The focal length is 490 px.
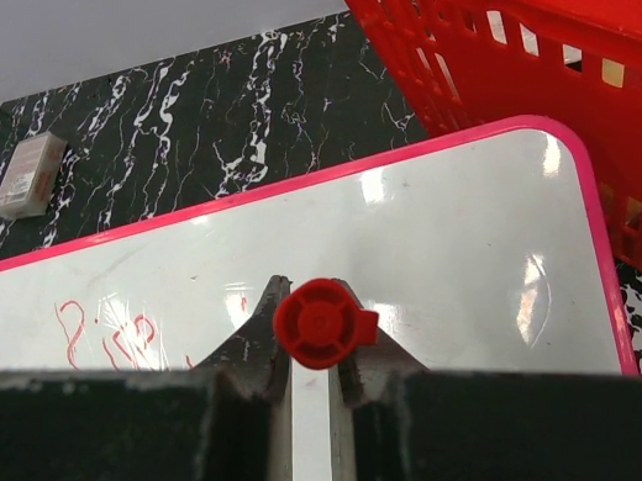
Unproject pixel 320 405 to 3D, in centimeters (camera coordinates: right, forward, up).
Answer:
(0.0, 23.5, -7.9)

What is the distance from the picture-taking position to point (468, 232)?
0.202m

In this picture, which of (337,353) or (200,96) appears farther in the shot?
(200,96)

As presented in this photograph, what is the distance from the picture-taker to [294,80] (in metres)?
0.523

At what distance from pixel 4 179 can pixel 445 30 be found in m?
0.617

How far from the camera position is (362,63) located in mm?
494

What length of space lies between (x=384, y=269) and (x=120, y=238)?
138mm

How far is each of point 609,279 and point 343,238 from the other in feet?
0.357

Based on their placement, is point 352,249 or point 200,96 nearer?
point 352,249

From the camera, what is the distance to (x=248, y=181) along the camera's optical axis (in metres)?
0.486

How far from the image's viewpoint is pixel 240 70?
56.8 centimetres

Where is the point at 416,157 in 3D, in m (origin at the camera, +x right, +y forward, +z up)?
(0.040, 0.202, 0.035)

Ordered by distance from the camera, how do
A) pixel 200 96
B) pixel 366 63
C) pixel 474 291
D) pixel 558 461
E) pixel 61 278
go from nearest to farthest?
pixel 558 461 → pixel 474 291 → pixel 61 278 → pixel 366 63 → pixel 200 96

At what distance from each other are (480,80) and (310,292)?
194 mm

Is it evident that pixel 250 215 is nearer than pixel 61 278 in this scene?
Yes

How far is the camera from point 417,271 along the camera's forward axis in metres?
0.212

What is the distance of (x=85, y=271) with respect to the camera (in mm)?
259

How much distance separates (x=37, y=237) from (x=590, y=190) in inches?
23.87

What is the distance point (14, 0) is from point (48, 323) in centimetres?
51.9

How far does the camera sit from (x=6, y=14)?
23.83 inches

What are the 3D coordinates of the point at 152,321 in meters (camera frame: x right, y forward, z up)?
(-0.088, 0.252, -0.042)

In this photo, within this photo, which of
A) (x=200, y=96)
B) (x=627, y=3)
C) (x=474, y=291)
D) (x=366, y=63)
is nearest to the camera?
(x=627, y=3)

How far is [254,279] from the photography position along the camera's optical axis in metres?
0.233
